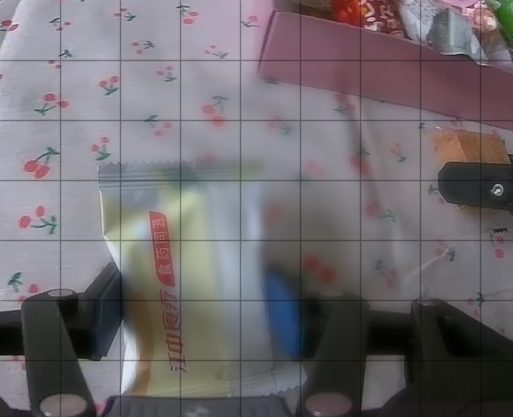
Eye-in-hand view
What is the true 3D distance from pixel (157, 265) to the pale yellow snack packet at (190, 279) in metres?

0.012

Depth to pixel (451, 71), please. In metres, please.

0.218

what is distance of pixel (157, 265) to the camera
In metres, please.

0.143

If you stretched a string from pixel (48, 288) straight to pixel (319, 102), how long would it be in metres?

0.159

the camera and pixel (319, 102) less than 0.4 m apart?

yes

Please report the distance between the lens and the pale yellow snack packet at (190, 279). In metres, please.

0.143

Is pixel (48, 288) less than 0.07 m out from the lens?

no

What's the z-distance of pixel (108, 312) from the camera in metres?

0.113

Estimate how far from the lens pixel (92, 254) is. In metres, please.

0.169

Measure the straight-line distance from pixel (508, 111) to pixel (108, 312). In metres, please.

0.252

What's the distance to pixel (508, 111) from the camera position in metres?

0.245

